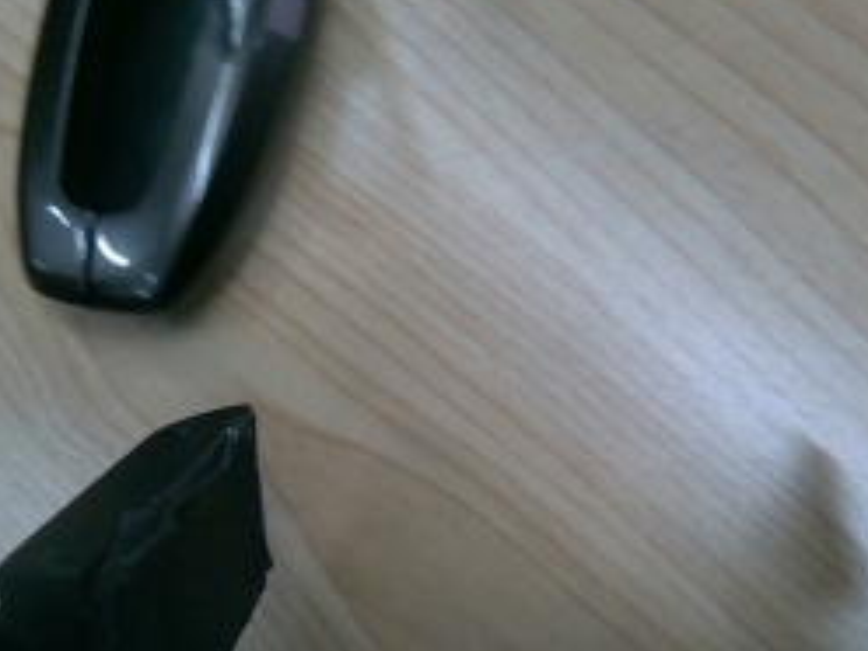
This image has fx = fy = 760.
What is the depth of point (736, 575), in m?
0.11
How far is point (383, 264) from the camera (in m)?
0.12
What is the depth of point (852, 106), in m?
0.12
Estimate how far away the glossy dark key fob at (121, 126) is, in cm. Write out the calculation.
Real size: about 3.3 cm
Edge pixels: (29, 108), (255, 154)
Size in pixels = sqrt((255 - 29)^2 + (154 - 108)^2) = 231 px
Distance from the camera = focal length * real size / size in pixels = 760 * 3.3 / 231 = 10.9 cm
